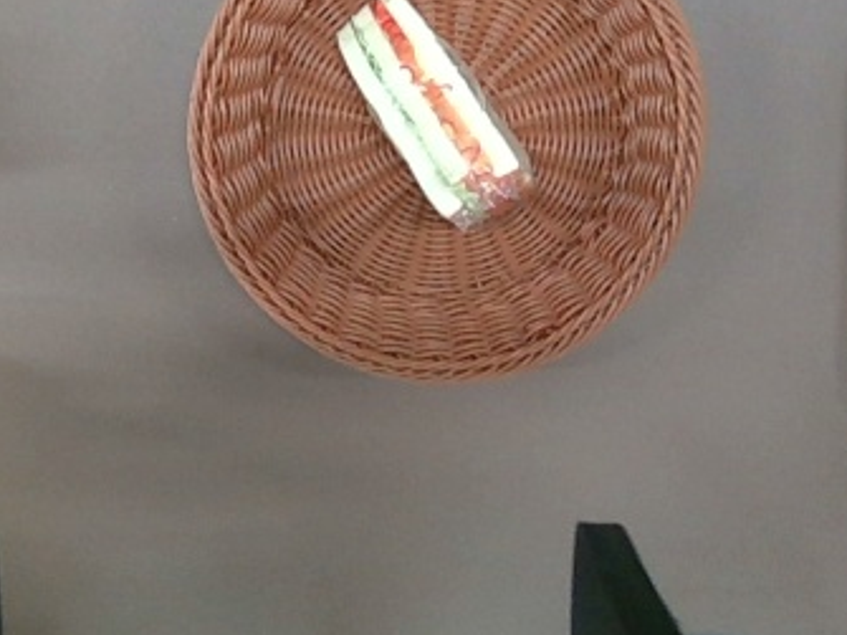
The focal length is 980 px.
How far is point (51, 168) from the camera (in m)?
0.63
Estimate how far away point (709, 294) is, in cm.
63.0
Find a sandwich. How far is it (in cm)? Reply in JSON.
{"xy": [433, 104], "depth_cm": 51.0}
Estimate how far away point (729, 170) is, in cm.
61.3
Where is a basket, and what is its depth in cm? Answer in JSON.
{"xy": [286, 198], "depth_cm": 61.3}
